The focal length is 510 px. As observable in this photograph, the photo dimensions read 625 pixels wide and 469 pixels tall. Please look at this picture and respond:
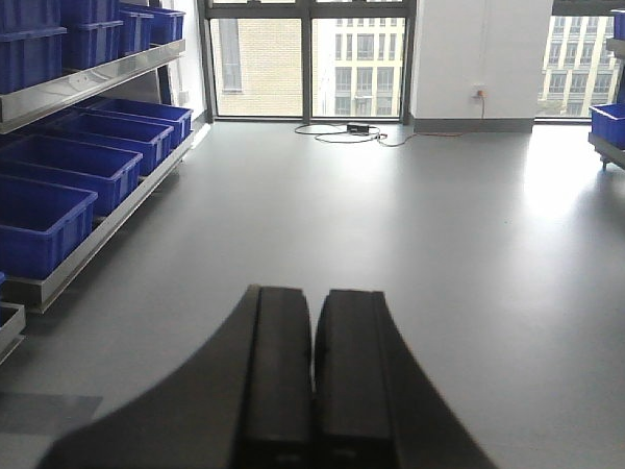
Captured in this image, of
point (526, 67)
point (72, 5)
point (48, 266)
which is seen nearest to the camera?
point (48, 266)

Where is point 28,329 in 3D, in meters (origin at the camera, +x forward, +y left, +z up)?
(1.637, 0.899, -0.302)

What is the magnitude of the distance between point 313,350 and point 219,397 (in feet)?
0.090

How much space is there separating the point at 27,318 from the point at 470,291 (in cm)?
150.8

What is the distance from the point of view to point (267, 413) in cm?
8.7

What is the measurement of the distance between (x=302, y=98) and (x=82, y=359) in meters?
3.135

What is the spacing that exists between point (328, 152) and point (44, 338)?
7.481ft

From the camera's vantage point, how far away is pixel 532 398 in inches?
54.70

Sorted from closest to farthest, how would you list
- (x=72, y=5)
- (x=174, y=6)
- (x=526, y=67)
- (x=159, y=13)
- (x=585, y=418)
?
1. (x=585, y=418)
2. (x=72, y=5)
3. (x=159, y=13)
4. (x=174, y=6)
5. (x=526, y=67)

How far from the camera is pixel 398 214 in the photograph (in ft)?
8.240

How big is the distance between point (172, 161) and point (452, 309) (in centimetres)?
165.7

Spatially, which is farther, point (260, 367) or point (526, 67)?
point (526, 67)

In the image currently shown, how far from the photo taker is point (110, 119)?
2.599 m

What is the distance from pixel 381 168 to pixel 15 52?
2210 millimetres

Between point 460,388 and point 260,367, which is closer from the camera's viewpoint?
point 260,367

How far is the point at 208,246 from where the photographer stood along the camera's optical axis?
7.209ft

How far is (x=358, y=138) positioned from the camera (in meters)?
3.817

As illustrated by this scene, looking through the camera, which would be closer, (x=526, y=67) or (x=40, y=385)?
(x=40, y=385)

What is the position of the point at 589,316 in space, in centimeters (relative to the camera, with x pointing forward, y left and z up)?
(173.5, -90.8, -26.7)

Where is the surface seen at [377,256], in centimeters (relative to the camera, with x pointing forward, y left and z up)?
(210.9, -26.7, -9.1)

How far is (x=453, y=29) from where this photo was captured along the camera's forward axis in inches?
145.74

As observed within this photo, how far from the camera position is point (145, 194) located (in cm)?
232.1

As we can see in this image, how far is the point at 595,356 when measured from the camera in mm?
1547
